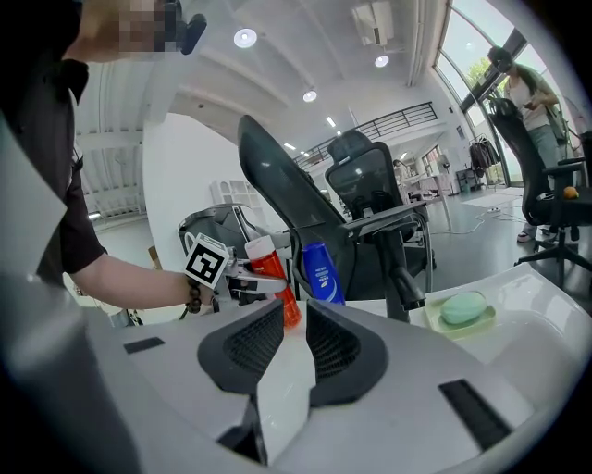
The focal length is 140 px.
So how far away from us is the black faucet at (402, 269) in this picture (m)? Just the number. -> 0.162
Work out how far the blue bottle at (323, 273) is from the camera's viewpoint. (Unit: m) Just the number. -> 0.228
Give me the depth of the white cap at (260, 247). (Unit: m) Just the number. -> 0.256
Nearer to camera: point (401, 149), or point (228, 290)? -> point (228, 290)
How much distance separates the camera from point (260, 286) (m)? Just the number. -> 0.238
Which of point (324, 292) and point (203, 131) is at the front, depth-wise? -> point (324, 292)
